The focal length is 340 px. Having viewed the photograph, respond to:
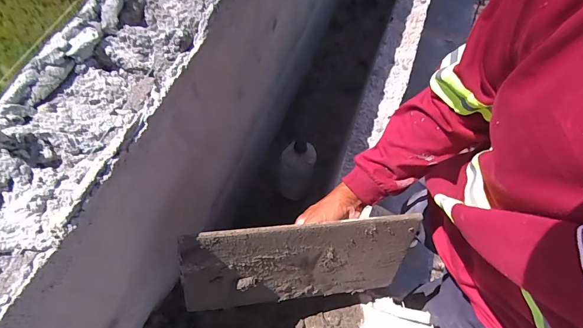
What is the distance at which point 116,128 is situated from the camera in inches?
13.37

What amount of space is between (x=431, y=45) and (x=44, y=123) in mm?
2078

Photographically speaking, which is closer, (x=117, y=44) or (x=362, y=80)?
(x=117, y=44)

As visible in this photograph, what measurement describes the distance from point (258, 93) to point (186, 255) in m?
0.401

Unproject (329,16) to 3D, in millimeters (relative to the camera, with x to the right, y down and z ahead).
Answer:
(154, -582, 1349)

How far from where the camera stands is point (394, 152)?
487 millimetres

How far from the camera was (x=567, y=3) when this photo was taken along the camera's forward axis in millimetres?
232

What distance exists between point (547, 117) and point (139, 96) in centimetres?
36.4

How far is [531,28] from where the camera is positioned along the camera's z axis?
0.267m

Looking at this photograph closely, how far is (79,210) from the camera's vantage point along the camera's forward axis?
304 millimetres

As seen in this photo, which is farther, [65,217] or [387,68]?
[387,68]

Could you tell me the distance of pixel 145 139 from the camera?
13.93 inches

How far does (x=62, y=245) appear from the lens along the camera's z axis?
0.292m

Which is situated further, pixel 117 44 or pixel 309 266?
pixel 309 266

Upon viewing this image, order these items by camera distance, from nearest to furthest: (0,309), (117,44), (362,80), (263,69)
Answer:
(0,309), (117,44), (263,69), (362,80)

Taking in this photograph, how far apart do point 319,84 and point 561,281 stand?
1061mm

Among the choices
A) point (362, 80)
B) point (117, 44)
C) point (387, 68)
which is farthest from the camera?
point (362, 80)

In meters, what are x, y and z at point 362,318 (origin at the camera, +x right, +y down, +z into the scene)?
(0.128, 0.275, 0.595)

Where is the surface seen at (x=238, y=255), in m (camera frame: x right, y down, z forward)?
(-0.068, 0.119, 0.438)

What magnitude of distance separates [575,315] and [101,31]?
491mm

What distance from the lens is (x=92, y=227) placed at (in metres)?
0.322

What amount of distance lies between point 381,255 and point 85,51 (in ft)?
1.517

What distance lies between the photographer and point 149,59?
0.383 metres
